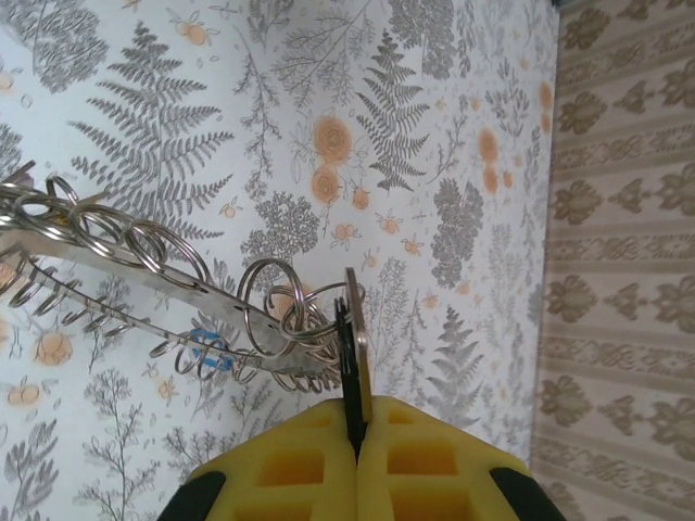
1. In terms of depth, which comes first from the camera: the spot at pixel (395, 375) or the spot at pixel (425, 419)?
The spot at pixel (425, 419)
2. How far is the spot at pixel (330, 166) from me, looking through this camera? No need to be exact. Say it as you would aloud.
Fourteen inches
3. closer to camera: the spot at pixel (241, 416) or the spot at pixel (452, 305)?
The spot at pixel (241, 416)
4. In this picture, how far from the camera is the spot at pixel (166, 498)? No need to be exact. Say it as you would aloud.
Eleven inches
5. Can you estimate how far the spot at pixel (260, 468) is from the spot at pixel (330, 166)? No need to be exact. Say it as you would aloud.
Thirteen inches
